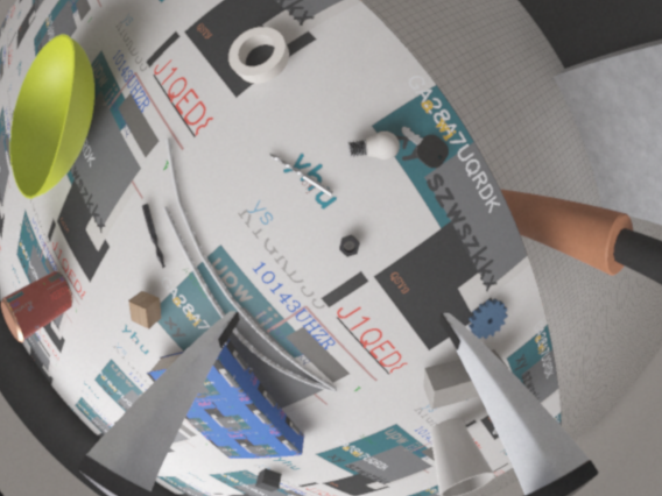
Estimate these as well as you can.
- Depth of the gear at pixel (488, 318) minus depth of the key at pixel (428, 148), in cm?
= 3.8
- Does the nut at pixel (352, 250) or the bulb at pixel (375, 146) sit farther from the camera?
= nut
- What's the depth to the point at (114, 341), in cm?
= 27.7
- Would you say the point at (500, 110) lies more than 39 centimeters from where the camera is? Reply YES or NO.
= YES
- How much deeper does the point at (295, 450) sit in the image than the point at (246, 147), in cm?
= 6.2
